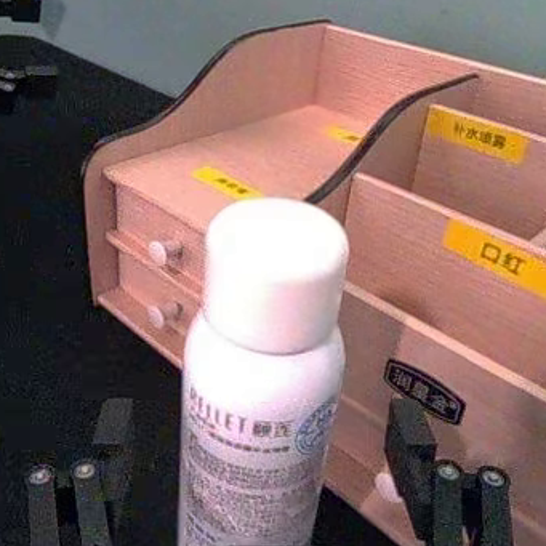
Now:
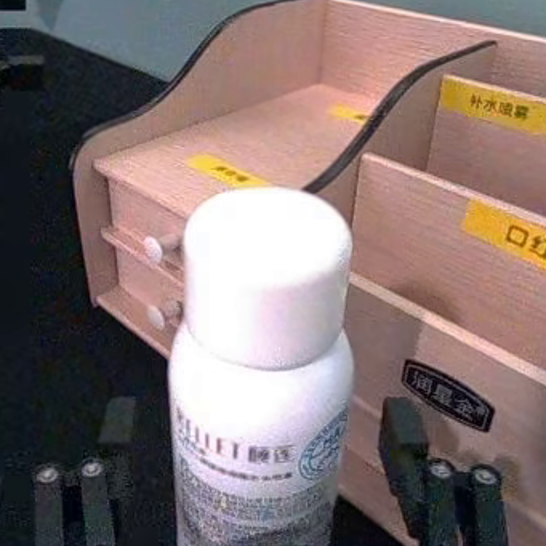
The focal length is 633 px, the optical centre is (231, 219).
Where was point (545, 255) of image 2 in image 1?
[515, 270]
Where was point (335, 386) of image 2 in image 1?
[329, 373]
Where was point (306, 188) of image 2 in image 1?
[306, 200]
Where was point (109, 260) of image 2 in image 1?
[112, 261]
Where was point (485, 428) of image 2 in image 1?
[457, 421]
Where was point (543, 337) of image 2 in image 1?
[511, 344]
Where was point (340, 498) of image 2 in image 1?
[324, 484]
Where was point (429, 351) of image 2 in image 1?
[409, 351]
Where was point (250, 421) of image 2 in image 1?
[256, 399]
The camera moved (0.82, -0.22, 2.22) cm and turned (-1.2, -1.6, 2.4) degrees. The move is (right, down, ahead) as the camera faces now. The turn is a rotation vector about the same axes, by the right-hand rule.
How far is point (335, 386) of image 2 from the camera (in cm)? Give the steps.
Same point in image 1: (329, 373)
Lens distortion: small
Without the rotation = (329, 373) rotated by (1.2, 1.6, -2.4) degrees = (353, 355)
Disparity in y = 355 - 386 = -31 px
Pixels from centre = 355 - 219 = 136 px
Depth = (focal length * move down - pixels from centre * move ahead) / disparity = (633 * (-0.22) - 136 * 2.22) / (-31) = (-139.26 - 301.92) / (-31) = -441.18 / (-31) = 14.2 cm
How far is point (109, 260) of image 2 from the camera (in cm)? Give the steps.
Same point in image 1: (112, 261)
Lens distortion: small
Without the rotation = (112, 261) rotated by (1.2, 1.6, -2.4) degrees = (132, 252)
Disparity in x = 132 - 109 = 23 px
Pixels from centre = 132 - 231 = -99 px
Depth = (focal length * move right - pixels from centre * move ahead) / disparity = (633 * 0.82 - (-99) * 2.22) / 23 = (519.06 - (-219.78)) / 23 = 738.84 / 23 = 32.1 cm
